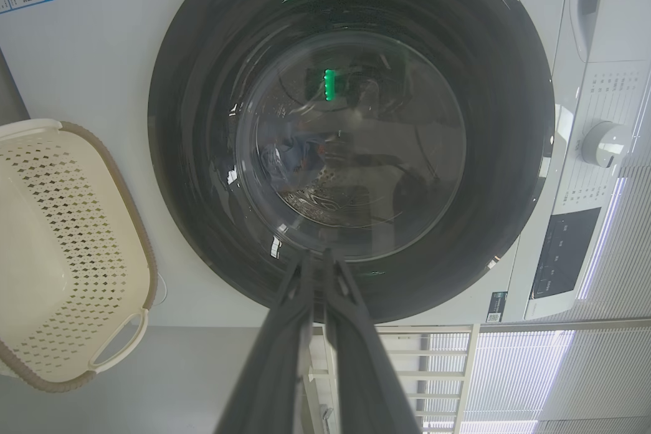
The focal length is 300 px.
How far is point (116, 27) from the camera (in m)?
0.386
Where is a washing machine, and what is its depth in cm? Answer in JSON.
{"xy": [369, 121], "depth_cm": 43.2}
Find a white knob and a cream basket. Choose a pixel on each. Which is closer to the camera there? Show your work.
White knob: at (607, 138), depth ≈ 40.3 cm
Cream basket: at (42, 275), depth ≈ 45.4 cm
Depths: 40.3 < 45.4
Closer: white knob
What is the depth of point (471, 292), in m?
0.502
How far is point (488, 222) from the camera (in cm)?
40.7
